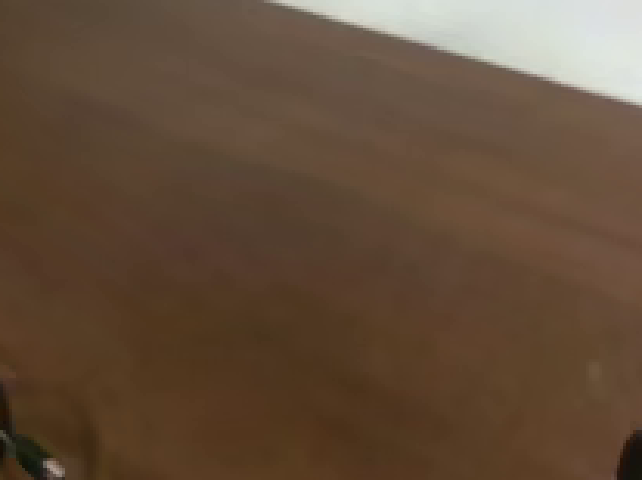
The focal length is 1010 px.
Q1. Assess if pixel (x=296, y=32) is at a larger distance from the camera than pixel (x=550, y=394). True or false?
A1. true

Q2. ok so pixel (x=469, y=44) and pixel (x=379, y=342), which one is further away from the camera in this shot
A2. pixel (x=469, y=44)

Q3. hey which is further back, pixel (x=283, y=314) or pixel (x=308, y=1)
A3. pixel (x=308, y=1)

